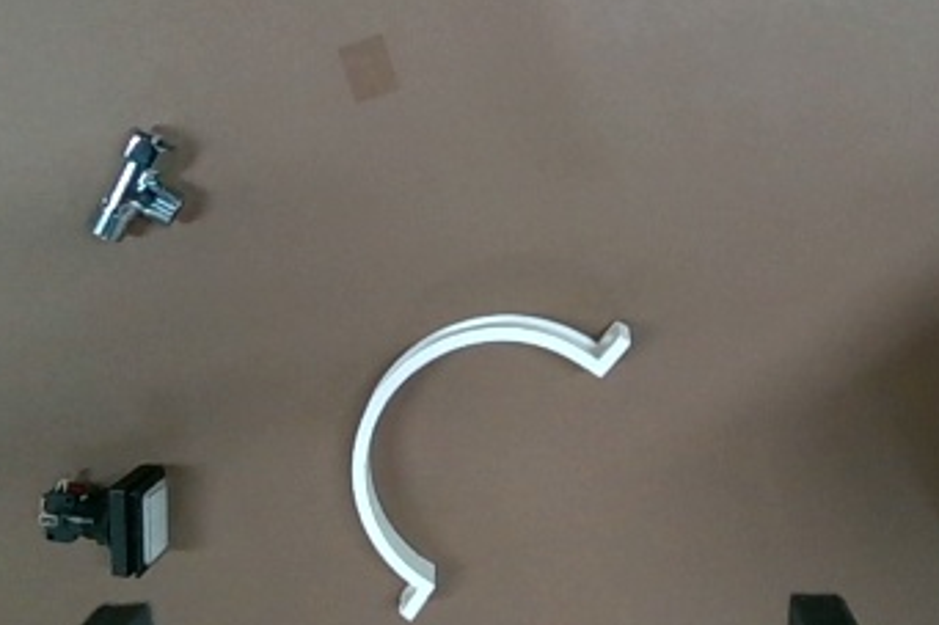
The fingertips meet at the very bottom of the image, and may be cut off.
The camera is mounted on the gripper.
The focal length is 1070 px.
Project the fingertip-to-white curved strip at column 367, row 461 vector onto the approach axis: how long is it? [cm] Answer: ~40.2 cm.
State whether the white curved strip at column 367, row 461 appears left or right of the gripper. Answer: Left.
